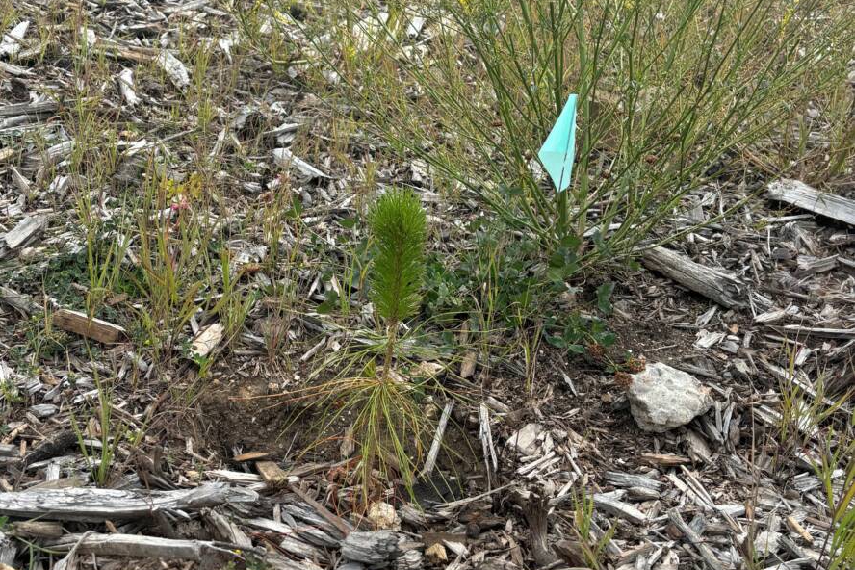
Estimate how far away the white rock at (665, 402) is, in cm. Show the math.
Opposite edges: (627, 397), (712, 398)
True size ≈ 7.9 cm
Size in pixels = sqrt((712 - 627)^2 + (398 - 397)^2) = 85 px
Focal length ≈ 1080 px
Depth = focal length * true size / size in pixels = 1080 * 7.9 / 85 = 100.4 cm
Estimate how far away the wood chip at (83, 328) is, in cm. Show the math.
Opposite edges: (50, 314), (124, 338)
True size ≈ 7.7 cm
Size in pixels = sqrt((124 - 50)^2 + (338 - 314)^2) = 78 px
Depth = focal length * true size / size in pixels = 1080 * 7.7 / 78 = 106.6 cm
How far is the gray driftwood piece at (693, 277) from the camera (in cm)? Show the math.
Opposite edges: (642, 249), (747, 302)
True size ≈ 12.9 cm
Size in pixels = sqrt((747 - 642)^2 + (302 - 249)^2) = 118 px
Depth = focal length * true size / size in pixels = 1080 * 12.9 / 118 = 118.1 cm
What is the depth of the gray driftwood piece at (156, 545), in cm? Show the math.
Opposite edges: (62, 542), (230, 552)
True size ≈ 13.1 cm
Size in pixels = sqrt((230 - 62)^2 + (552 - 542)^2) = 168 px
Depth = focal length * true size / size in pixels = 1080 * 13.1 / 168 = 84.2 cm
